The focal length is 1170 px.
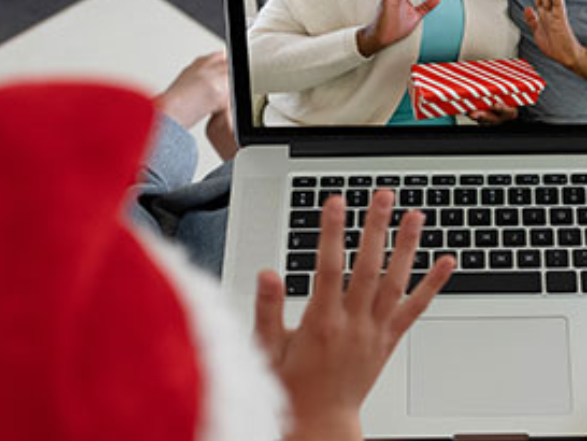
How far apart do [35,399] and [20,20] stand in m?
1.36

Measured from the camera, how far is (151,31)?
161cm

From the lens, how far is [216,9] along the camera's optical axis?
5.32 ft

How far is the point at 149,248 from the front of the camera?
443mm

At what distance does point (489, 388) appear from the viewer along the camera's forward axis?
86 centimetres

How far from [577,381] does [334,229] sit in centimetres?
26

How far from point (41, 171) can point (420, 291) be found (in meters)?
0.38

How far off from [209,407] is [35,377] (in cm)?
7

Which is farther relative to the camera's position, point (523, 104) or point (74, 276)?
point (523, 104)

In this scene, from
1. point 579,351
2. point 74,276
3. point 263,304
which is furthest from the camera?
point 579,351

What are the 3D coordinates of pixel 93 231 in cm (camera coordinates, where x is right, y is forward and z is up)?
(-6, 38, 0)

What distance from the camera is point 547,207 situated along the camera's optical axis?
3.05 ft

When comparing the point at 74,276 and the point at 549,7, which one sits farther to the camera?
the point at 549,7

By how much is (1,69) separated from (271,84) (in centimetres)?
74

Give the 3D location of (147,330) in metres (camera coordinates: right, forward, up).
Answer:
(-0.05, 0.40, -0.04)

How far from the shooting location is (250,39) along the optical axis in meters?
0.95

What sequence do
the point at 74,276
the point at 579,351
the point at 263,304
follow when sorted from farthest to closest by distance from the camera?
the point at 579,351 > the point at 263,304 > the point at 74,276

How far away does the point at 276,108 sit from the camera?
98 centimetres

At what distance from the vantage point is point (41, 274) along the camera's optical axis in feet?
1.21

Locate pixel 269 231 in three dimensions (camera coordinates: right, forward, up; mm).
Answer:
(-18, 955, -9)

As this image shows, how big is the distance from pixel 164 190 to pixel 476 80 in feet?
1.06

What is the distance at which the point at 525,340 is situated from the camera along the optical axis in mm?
874
